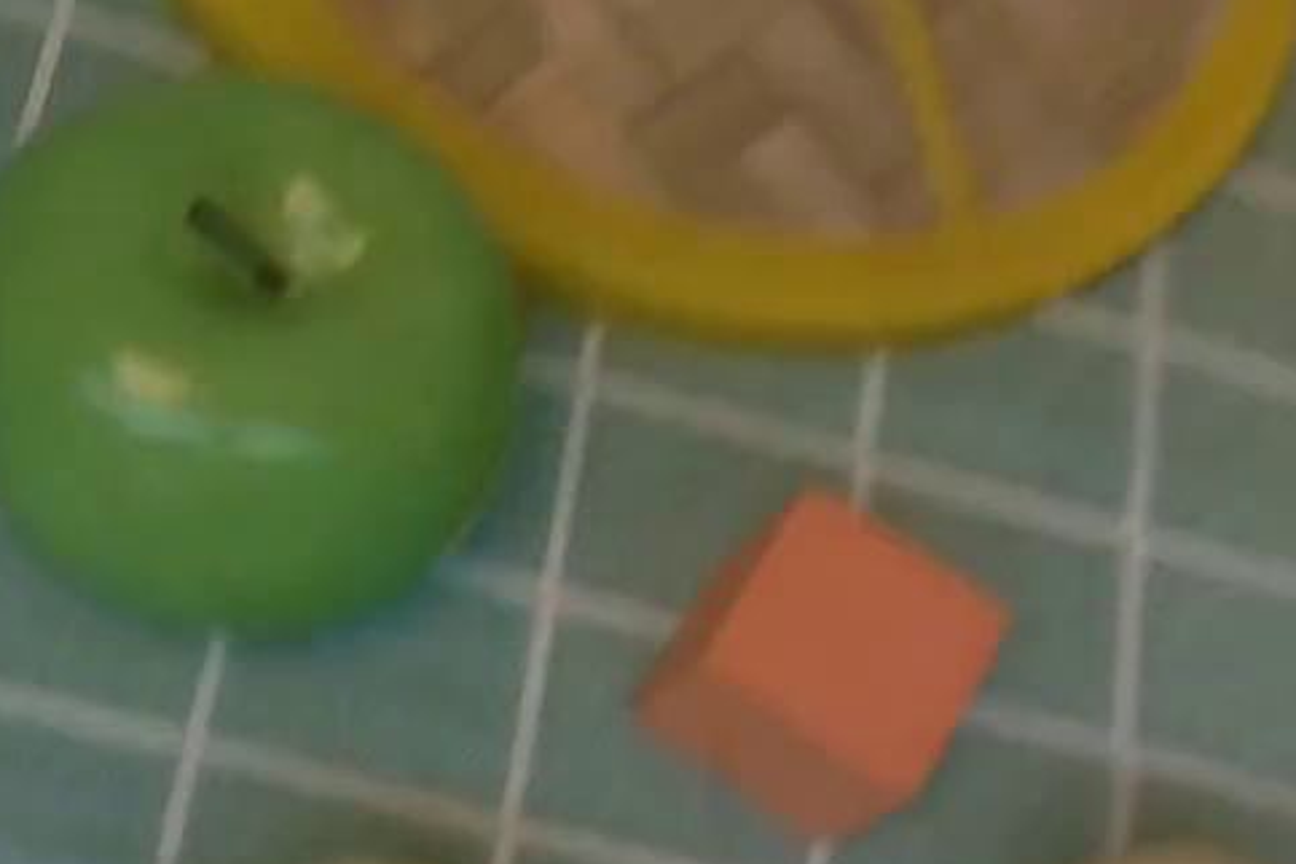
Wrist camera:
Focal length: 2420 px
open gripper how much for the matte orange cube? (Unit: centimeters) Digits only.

3.9

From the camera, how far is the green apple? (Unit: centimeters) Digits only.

30.0

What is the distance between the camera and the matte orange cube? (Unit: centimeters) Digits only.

33.8

